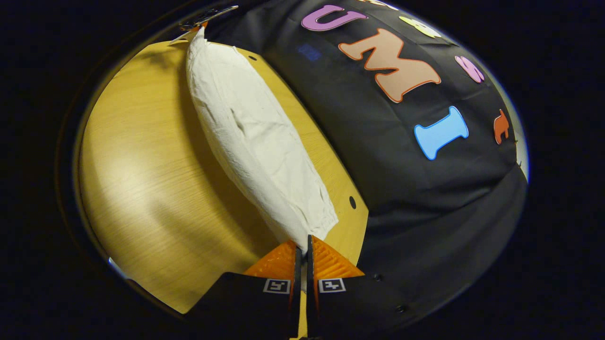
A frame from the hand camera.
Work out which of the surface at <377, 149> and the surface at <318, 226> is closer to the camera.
The surface at <318, 226> is nearer.
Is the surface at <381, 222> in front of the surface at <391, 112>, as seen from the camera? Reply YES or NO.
NO
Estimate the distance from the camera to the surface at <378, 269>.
Approximately 57.4 centimetres.
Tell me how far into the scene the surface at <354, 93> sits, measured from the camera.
48.1 centimetres from the camera.
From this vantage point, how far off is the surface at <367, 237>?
Somewhere near 77.1 centimetres.
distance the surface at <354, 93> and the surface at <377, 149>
About 27.2 centimetres.
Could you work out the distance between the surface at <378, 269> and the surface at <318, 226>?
It comes to 64.0 centimetres.
